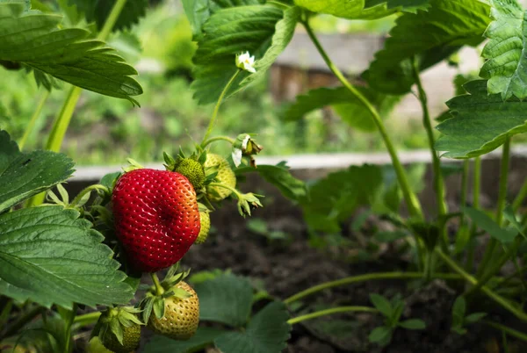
* **camera distance difference the large green leaf seen at (342, 105) vs pixel (0, 284):** 22.4 centimetres
* **the strawberry leaf seen at (225, 299) vs the ripe red strawberry seen at (155, 217) depth delta:** 9.9 centimetres
* **the plant stem seen at (379, 126) depth value:** 44.3 centimetres
* **further back: pixel (358, 191) or the unripe green strawberry seen at (178, 315):** pixel (358, 191)
* **lens-to-pixel (36, 172) distance:** 34.2 centimetres
* **pixel (316, 209) depth (from camera):** 51.6 centimetres
